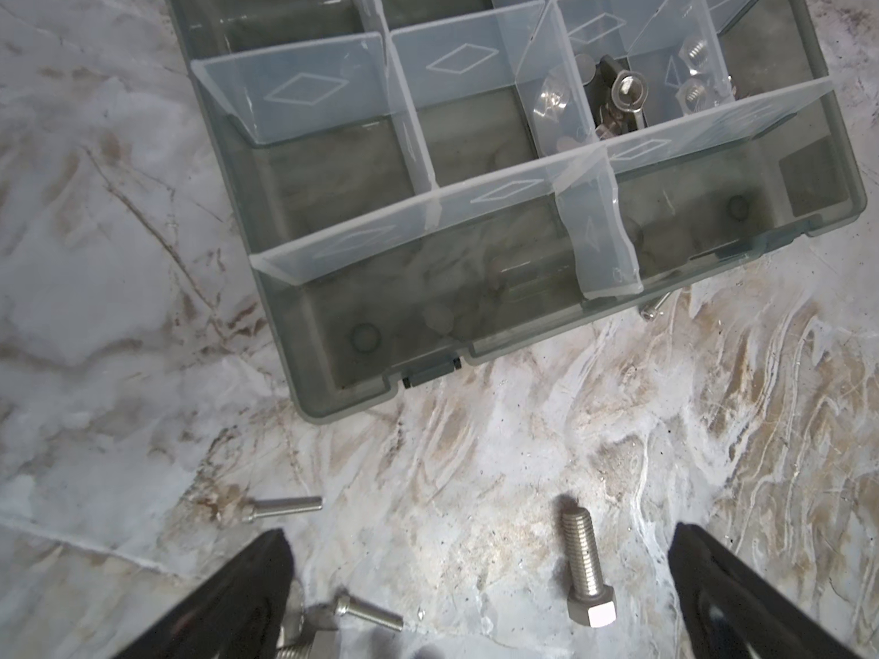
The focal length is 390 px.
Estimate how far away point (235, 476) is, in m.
0.19
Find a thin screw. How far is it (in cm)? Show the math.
Position in the image: (347, 605)
Edge pixels: (336, 602), (403, 620)
Span in pixels = √((403 - 336)² + (620 - 602)²) = 69 px
Physical span ≈ 3.5 cm
Distance from the camera = focal length · physical span / span in pixels = 390 · 3.5 / 69 = 19.8 cm
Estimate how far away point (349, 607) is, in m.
0.19
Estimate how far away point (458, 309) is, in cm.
21.2
